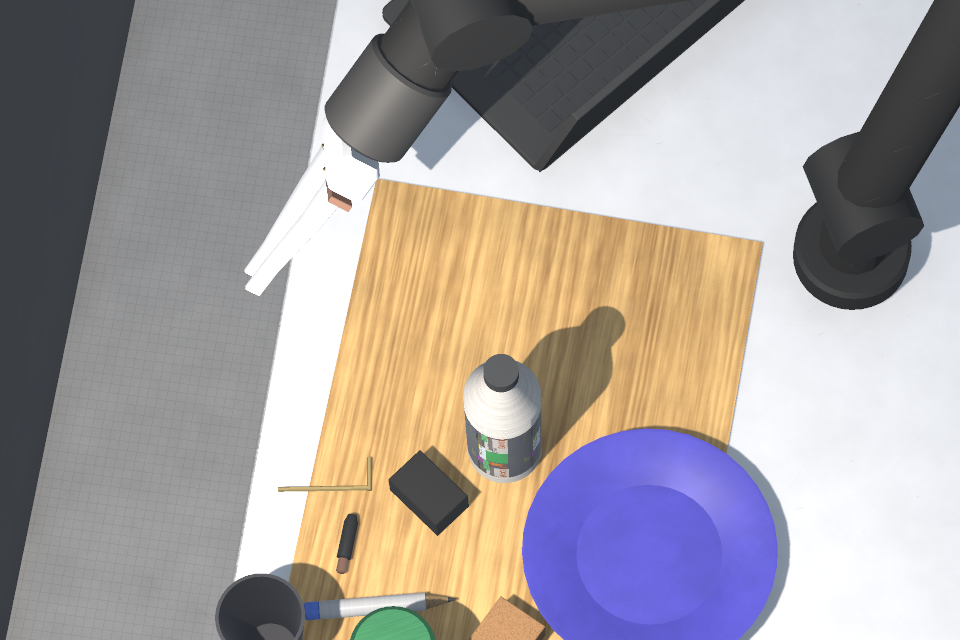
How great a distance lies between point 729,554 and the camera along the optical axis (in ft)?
9.83

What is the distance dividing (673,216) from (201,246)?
93.3 cm

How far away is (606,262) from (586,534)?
26.3 cm

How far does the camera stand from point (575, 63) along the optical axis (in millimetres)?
3168

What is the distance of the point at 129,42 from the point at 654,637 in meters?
1.33

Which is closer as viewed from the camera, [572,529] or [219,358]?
[572,529]

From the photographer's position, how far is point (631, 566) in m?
3.00

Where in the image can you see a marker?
(370, 605)

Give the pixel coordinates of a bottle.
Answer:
[503, 419]

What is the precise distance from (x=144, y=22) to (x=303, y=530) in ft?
3.80

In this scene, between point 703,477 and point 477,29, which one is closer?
point 477,29

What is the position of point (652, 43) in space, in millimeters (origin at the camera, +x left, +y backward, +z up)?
(-161, -3174, 259)

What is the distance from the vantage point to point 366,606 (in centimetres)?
297.5

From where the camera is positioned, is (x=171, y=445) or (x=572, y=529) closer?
(x=572, y=529)

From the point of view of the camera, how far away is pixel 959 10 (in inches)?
103.77

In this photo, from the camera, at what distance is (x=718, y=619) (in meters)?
2.97

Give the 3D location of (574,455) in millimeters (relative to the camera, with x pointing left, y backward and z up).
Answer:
(-84, -3019, -121)

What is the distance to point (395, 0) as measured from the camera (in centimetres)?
319.6

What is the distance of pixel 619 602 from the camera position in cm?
298.4
